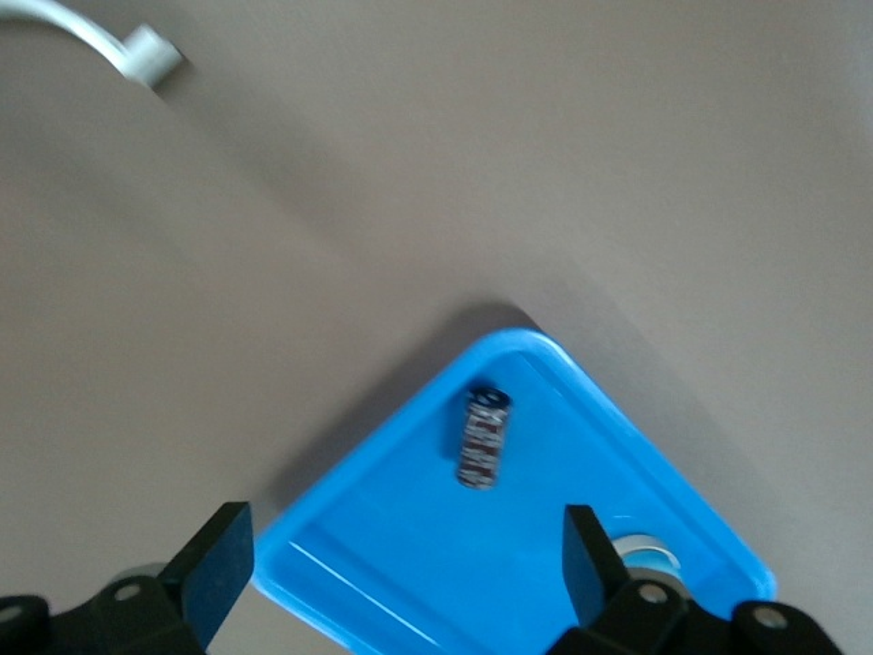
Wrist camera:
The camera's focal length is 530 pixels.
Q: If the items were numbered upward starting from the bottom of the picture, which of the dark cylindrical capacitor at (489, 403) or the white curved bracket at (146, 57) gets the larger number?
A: the white curved bracket
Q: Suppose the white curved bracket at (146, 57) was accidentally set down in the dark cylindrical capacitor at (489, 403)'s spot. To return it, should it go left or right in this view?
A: left
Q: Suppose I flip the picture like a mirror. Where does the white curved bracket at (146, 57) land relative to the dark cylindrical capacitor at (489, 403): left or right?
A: right
